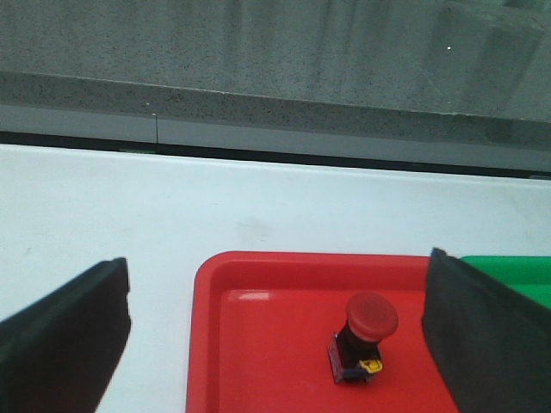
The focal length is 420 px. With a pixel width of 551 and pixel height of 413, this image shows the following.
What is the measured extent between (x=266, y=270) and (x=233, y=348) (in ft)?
0.25

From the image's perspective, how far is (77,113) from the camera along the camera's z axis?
50.0 centimetres

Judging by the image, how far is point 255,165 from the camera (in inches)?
22.20

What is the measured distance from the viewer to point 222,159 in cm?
56.4

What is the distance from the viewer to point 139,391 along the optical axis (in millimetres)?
319

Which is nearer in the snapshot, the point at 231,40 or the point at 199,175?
the point at 199,175

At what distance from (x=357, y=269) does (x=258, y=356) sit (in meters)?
0.13

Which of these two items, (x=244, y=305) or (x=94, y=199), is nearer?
(x=244, y=305)

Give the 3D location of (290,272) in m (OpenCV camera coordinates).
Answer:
(0.014, 0.079, 0.401)

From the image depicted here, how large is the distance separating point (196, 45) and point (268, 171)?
207 mm

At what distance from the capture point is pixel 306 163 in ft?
1.92

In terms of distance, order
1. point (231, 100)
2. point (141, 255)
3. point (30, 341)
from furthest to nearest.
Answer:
point (231, 100) → point (141, 255) → point (30, 341)

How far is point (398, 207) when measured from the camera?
54.7cm

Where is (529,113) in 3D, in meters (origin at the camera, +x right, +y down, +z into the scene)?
(0.359, -0.107, 0.606)

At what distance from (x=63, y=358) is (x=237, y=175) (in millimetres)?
462

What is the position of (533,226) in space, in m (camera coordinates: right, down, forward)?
(0.343, 0.050, 0.571)

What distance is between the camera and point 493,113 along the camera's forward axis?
585 mm

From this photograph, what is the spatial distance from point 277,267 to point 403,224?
0.666 feet

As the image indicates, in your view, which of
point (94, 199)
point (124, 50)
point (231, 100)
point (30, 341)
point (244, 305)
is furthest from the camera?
point (124, 50)

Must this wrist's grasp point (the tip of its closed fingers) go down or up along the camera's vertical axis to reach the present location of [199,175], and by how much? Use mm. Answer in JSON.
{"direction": "up", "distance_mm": 51}

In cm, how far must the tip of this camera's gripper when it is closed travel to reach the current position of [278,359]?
26.1

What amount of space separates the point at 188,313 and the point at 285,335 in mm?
88

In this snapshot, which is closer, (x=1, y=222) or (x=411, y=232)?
(x=1, y=222)

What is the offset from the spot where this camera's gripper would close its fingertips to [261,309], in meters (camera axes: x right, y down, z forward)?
(-0.013, 0.077, 0.272)

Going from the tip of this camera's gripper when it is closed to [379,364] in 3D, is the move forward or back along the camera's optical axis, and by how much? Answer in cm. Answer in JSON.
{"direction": "forward", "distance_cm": 20.8}

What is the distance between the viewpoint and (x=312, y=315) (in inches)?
15.42

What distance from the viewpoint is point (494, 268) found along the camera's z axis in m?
0.46
